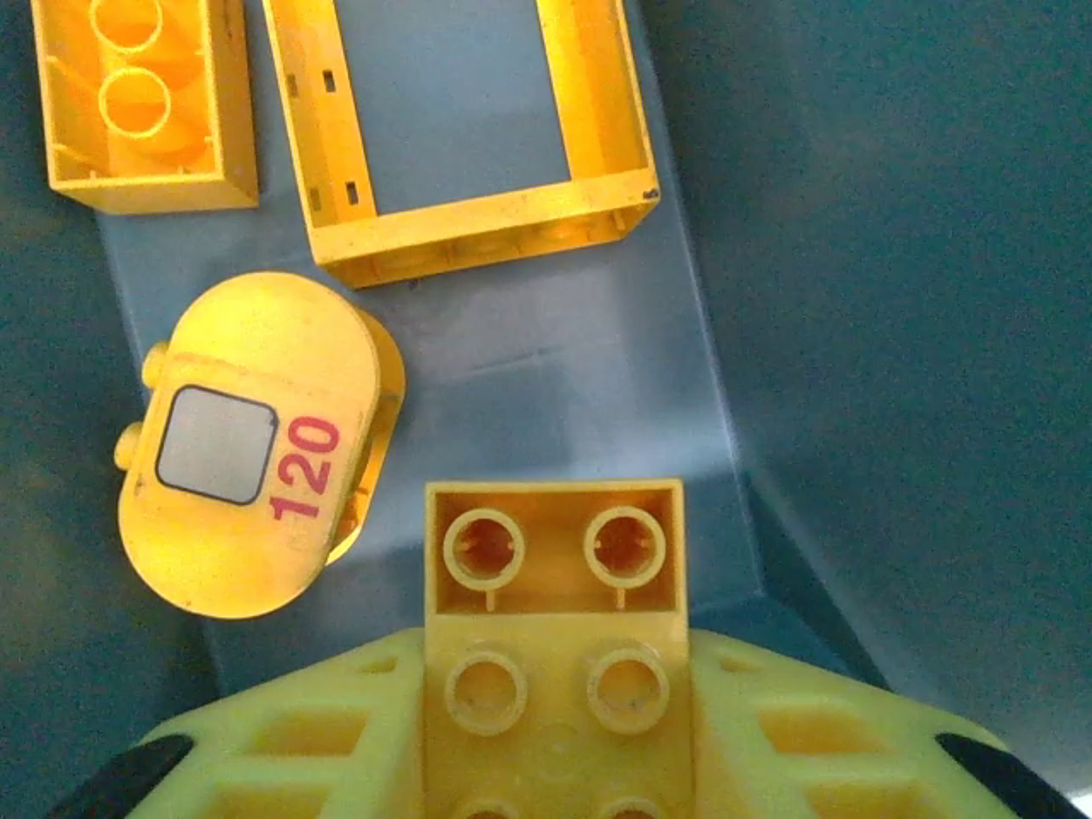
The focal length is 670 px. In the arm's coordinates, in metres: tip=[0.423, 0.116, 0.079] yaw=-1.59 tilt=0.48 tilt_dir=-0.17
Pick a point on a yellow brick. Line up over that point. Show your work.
Yellow brick: pixel (557, 579)
Going straight down, the gripper lands at: (558, 664)
Error right in the image ≈ -0.001 m
Error up in the image ≈ 0.015 m
Image right, in the arm's axes = (cos(yaw), sin(yaw)) = (cos(-1.59), sin(-1.59)) = (-0.019, -1.000)
Image up, in the arm's axes = (-sin(yaw), cos(yaw)) = (1.000, -0.019)
Move = error right × image right + error up × image up = -0.001 × (-0.019, -1.000) + 0.015 × (1.000, -0.019) = (0.015, 0.001) m
Goal = tip + move = (0.423, 0.116) + (0.015, 0.001) = (0.438, 0.117) m
Distance to move = √(0.015² + 0.001²) = 0.015 m
Lined up before the move (within 0.02 m)? 0.015 < 0.02, so yes
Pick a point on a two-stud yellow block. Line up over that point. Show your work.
Two-stud yellow block: pixel (147, 92)
Going straight down, the gripper lands at: (558, 664)
Error right in the image ≈ -0.078 m
Error up in the image ≈ 0.101 m
Image right, in the arm's axes = (cos(yaw), sin(yaw)) = (cos(-1.59), sin(-1.59)) = (-0.019, -1.000)
Image up, in the arm's axes = (-sin(yaw), cos(yaw)) = (1.000, -0.019)
Move = error right × image right + error up × image up = -0.078 × (-0.019, -1.000) + 0.101 × (1.000, -0.019) = (0.102, 0.076) m
Goal = tip + move = (0.423, 0.116) + (0.102, 0.076) = (0.525, 0.192) m
Distance to move = √(0.102² + 0.076²) = 0.127 m
Lined up before the move (within 0.02 m)? 0.127 ≥ 0.02, so no
